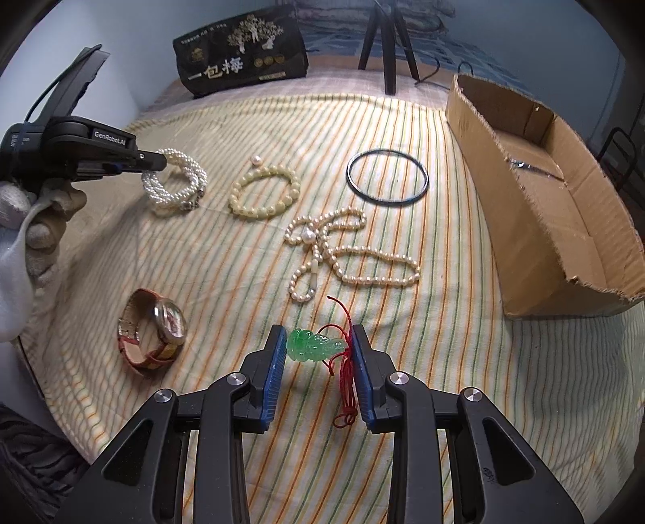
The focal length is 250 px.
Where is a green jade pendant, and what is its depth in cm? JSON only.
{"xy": [305, 344], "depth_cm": 11.8}
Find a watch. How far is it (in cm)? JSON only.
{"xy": [144, 302], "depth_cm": 15.3}
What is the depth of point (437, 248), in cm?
15.5
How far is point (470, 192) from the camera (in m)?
0.175
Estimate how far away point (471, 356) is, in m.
0.121
